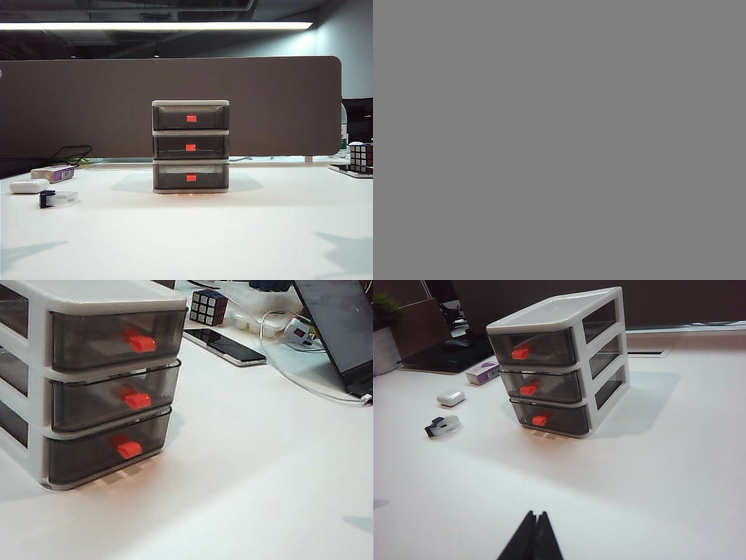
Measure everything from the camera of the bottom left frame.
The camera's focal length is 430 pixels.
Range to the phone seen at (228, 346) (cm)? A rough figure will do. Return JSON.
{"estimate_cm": 79}

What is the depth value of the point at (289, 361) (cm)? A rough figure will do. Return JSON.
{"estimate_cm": 81}

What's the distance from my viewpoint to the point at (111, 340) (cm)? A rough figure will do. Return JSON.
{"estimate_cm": 34}

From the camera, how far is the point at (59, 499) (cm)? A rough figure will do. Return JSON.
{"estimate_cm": 36}

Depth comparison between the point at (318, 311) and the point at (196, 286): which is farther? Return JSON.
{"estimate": "point at (196, 286)"}

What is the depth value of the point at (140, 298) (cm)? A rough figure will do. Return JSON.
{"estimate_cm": 35}

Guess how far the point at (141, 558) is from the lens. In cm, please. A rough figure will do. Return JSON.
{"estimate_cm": 32}

